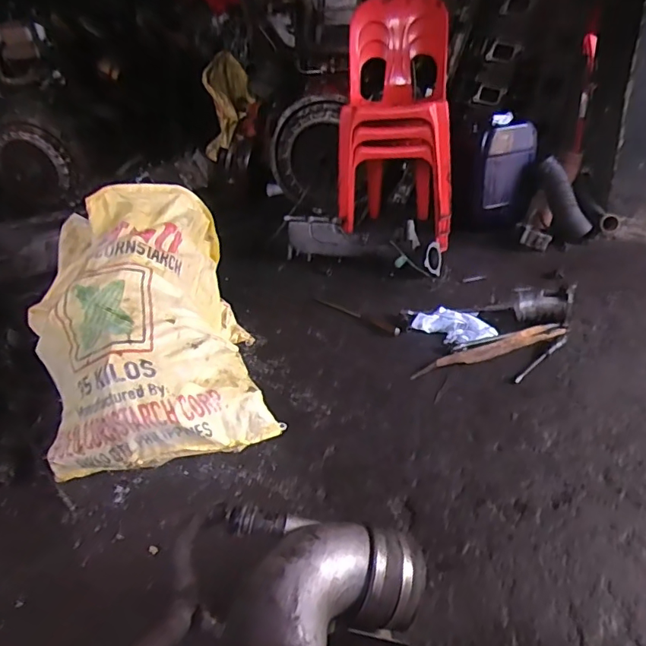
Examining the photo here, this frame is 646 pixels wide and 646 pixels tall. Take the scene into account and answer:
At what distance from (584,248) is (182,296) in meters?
1.583

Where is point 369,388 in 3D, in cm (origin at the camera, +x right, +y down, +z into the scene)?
(11.8, 16.6, 128.6)

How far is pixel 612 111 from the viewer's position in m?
2.109

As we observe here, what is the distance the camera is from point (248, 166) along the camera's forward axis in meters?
2.719

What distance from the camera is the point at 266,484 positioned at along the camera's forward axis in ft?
3.455

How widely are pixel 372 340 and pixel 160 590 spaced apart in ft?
2.758

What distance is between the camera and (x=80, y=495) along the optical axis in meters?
1.141

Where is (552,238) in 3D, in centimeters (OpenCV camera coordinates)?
(90.4, -33.4, 200.8)

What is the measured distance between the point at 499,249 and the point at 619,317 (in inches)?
24.92

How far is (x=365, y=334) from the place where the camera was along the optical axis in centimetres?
150.5

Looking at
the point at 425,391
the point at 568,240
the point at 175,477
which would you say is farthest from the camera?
the point at 568,240

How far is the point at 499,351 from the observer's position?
4.502 feet

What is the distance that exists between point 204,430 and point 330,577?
461 millimetres

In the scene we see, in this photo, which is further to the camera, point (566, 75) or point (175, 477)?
point (566, 75)

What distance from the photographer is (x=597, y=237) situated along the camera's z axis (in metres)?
2.113

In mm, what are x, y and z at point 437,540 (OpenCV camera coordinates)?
(199, 379, 887)

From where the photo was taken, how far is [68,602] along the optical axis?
0.925 meters

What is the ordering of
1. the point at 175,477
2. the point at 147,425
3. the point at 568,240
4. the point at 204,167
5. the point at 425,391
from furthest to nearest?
the point at 204,167 > the point at 568,240 > the point at 425,391 > the point at 175,477 > the point at 147,425

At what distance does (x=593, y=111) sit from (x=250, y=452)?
223.4 cm

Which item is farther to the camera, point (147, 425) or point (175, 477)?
point (175, 477)

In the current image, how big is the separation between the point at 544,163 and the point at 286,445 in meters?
1.649

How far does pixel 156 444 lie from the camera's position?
1045 millimetres

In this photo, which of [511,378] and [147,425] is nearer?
[147,425]
